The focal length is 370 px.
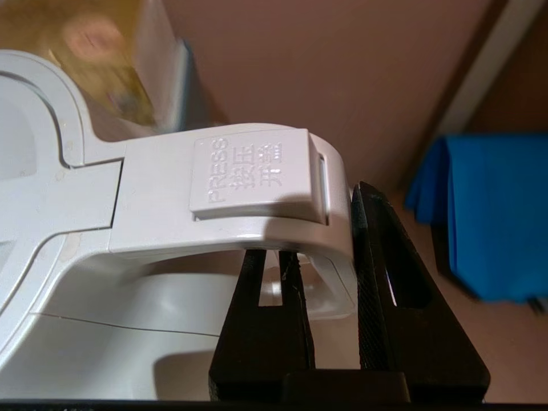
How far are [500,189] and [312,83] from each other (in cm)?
31.2

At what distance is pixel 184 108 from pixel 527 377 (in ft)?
1.944

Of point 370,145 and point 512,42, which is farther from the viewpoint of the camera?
point 370,145

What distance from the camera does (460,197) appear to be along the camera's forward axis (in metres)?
0.500

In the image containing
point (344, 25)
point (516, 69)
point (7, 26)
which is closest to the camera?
point (7, 26)

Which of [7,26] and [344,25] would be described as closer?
[7,26]

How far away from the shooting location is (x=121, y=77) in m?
0.237

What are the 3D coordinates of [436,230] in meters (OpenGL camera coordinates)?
(0.280, -0.044, -0.617)

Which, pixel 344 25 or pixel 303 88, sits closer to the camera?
pixel 344 25

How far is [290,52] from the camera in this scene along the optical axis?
442 millimetres

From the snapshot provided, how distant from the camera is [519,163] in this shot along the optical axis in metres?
0.523

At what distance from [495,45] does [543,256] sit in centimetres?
31.4

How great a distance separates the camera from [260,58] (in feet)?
1.448

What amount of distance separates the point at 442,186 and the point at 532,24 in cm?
23.4

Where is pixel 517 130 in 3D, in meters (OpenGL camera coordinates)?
(0.418, 0.129, -0.602)

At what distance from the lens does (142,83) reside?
24.0 centimetres

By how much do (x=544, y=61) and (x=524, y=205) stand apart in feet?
0.658

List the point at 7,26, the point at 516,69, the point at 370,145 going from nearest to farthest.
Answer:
the point at 7,26, the point at 516,69, the point at 370,145

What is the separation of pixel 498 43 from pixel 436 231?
302 millimetres

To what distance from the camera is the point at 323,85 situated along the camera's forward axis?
1.634ft

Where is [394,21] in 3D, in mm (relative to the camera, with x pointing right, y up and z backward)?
(144, 220, -430)

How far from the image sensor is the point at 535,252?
51.9 centimetres

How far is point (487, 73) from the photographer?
0.507 meters
